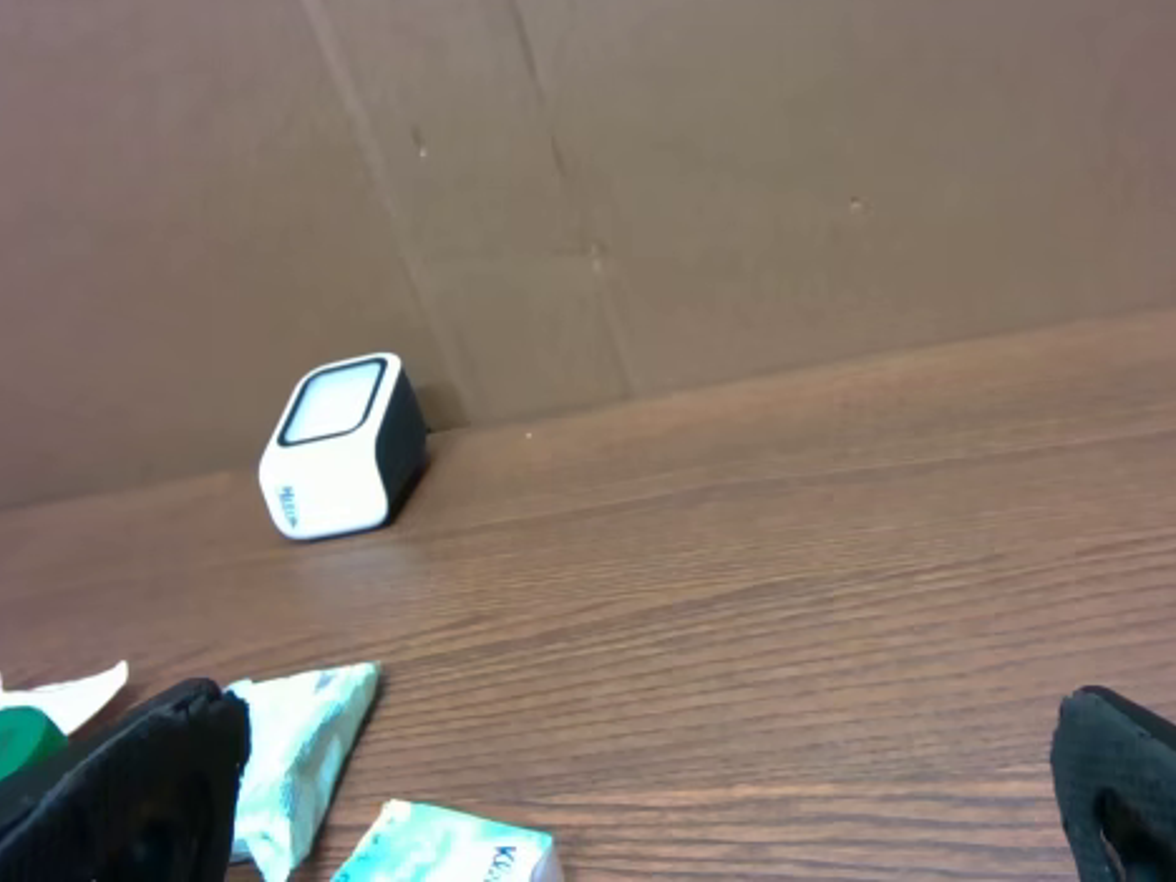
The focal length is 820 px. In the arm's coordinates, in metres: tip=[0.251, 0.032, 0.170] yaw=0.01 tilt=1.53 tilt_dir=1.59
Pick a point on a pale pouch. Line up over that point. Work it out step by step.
Pale pouch: pixel (429, 842)
Spot straight below the gripper: below the image
Error right in the image ≈ -0.124 m
Error up in the image ≈ 0.115 m
Image right, in the arm's axes = (cos(yaw), sin(yaw)) = (cos(0.01), sin(0.01)) = (1.000, 0.010)
Image up, in the arm's axes = (-sin(yaw), cos(yaw)) = (-0.010, 1.000)
Move = error right · image right + error up · image up = -0.124 · (1.000, 0.010) + 0.115 · (-0.010, 1.000) = (-0.125, 0.114) m
New position = tip + move = (0.251, 0.032) + (-0.125, 0.114) = (0.126, 0.146) m
Distance to move = √((-0.125)² + 0.114²) = 0.169 m
Lined up before moving (within 0.02 m)? 0.169 ≥ 0.02, so no
